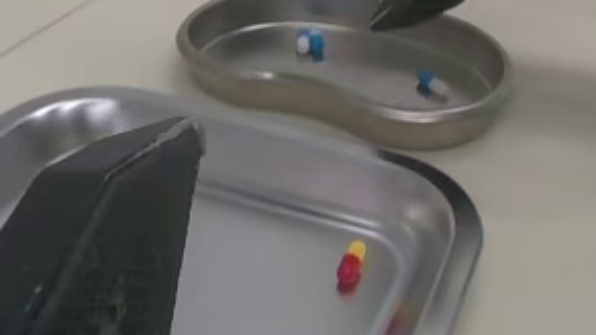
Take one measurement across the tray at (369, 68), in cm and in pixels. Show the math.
True span ≈ 16.9 cm
Edge pixels: (186, 20), (503, 104)
Span in the image = √((503 - 186)² + (104 - 20)²) = 328 px
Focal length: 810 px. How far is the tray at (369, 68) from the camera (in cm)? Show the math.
Distance = focal length × true span / span in the image = 810 × 16.9 / 328 = 41.7 cm
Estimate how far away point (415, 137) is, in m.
0.359
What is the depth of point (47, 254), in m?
0.065
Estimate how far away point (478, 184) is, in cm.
35.2
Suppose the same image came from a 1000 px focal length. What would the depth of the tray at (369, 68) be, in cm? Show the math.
Distance = focal length × true span / span in the image = 1000 × 16.9 / 328 = 51.5 cm
